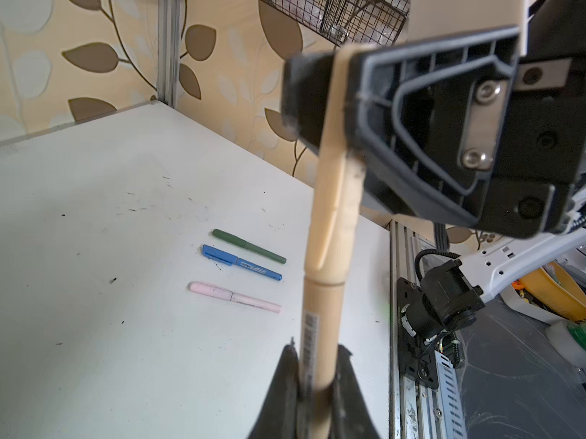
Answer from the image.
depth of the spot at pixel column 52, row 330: 291 millimeters.
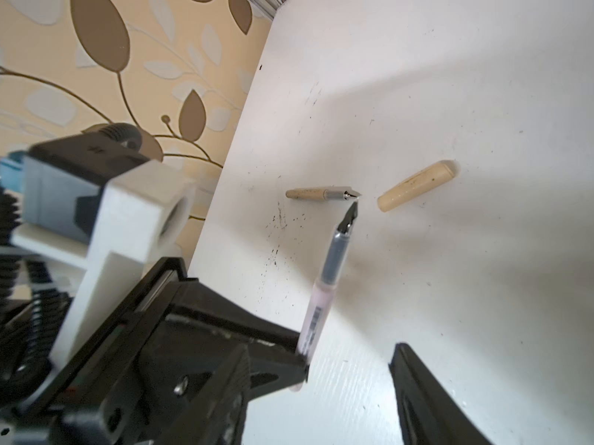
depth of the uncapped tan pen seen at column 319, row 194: 273 millimeters.
